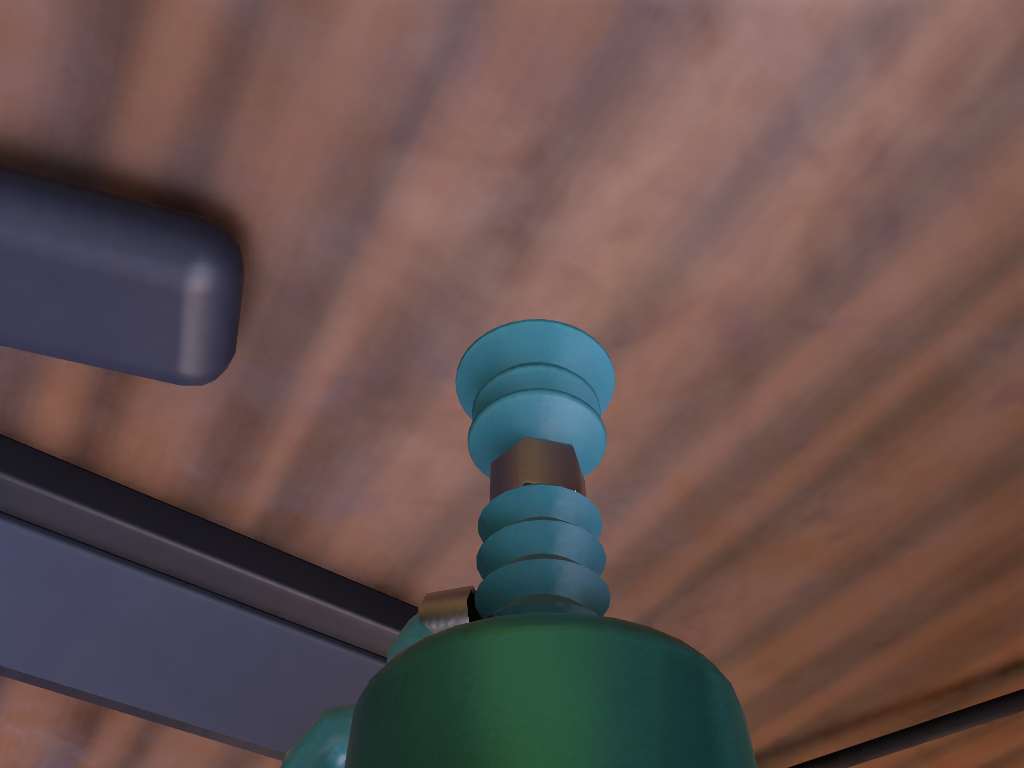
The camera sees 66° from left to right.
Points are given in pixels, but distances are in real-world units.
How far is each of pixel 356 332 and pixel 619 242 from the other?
0.312 ft

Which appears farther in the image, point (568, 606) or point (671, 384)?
point (671, 384)

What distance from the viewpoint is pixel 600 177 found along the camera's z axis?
9.42 inches

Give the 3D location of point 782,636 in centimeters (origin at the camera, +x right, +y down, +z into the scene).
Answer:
(13.5, 12.6, 39.8)

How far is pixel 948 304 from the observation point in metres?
0.27

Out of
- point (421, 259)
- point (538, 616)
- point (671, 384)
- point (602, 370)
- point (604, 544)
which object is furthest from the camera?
point (604, 544)

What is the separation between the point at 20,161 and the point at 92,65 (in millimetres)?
42

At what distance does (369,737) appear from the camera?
7.0 centimetres

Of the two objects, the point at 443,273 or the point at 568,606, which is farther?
the point at 443,273

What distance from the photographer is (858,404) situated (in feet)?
0.98

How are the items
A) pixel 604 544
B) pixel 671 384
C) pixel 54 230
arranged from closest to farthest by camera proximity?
1. pixel 54 230
2. pixel 671 384
3. pixel 604 544

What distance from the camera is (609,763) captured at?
0.198 feet

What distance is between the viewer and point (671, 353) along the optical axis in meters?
0.28

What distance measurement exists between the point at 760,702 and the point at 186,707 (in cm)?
30.3

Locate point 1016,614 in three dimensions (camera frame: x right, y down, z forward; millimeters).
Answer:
(244, 112, 385)

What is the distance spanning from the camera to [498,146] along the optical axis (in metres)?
0.23

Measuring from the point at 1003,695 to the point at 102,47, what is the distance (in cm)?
48.7

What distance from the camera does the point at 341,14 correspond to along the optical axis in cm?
21.0

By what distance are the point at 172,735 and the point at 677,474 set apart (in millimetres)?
345

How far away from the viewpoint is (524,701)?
0.06 meters

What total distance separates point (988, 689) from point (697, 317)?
31.3 cm

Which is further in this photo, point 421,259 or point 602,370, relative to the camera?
point 421,259

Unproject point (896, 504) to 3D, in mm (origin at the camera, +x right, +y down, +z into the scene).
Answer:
(161, 51, 334)
